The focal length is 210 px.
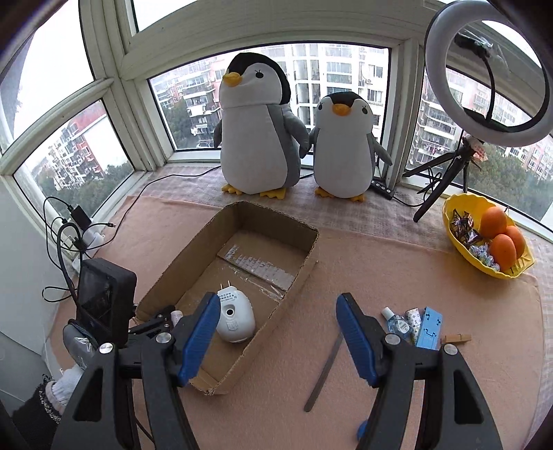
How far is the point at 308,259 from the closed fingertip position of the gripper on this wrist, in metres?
0.155

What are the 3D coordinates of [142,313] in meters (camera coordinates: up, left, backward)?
(-0.110, 0.202, -0.260)

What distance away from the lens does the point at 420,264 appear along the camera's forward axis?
313 millimetres

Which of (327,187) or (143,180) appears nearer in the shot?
(327,187)

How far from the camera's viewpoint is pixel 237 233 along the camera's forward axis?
394 millimetres

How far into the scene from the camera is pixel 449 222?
327 mm

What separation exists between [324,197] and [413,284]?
0.828ft

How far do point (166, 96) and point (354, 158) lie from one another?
571 mm

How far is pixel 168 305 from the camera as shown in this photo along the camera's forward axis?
304 millimetres

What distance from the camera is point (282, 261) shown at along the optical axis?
1.132ft

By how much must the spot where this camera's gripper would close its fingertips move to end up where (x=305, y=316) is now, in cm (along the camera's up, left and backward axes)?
(-7.3, -3.8, -16.2)

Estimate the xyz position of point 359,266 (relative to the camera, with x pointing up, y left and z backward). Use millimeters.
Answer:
(-42, -134, -330)

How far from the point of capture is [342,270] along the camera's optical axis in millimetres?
330

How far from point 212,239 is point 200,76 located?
43.9 centimetres

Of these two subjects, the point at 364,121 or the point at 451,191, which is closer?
the point at 364,121

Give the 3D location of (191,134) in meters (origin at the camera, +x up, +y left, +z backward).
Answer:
(0.334, 0.272, -0.578)

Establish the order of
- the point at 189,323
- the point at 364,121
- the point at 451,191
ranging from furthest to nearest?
the point at 451,191, the point at 364,121, the point at 189,323

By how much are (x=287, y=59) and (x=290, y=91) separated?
0.095 meters

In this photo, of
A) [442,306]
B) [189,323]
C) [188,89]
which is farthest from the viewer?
[188,89]

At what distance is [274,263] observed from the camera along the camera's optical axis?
0.344 m

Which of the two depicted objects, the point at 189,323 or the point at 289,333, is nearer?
the point at 189,323

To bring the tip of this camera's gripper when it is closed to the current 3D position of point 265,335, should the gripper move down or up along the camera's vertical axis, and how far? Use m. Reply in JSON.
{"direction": "down", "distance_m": 0.083}

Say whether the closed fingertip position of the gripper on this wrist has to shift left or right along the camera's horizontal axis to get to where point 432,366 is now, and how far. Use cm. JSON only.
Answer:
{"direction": "right", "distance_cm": 6.0}

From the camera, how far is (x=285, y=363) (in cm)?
25.3

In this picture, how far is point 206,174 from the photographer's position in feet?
1.813

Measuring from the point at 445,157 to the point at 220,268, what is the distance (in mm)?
481

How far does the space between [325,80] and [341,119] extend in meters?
0.139
